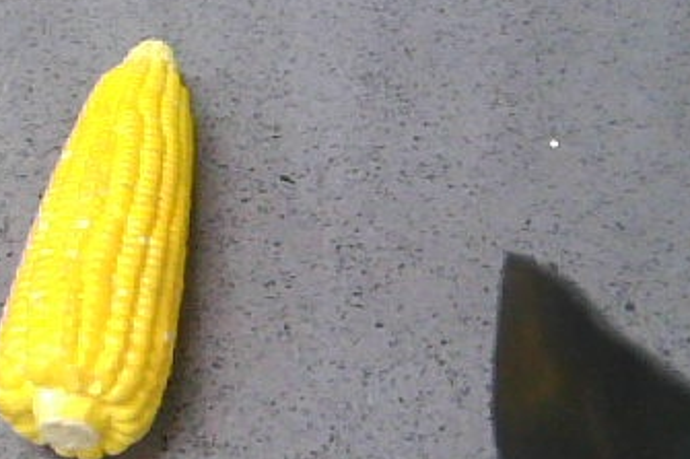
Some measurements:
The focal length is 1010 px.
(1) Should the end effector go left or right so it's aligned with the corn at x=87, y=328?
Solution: left
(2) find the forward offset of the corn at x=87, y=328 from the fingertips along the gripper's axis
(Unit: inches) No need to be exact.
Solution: about 5 inches
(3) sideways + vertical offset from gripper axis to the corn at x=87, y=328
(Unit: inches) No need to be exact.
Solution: left 1 inch, then down 3 inches
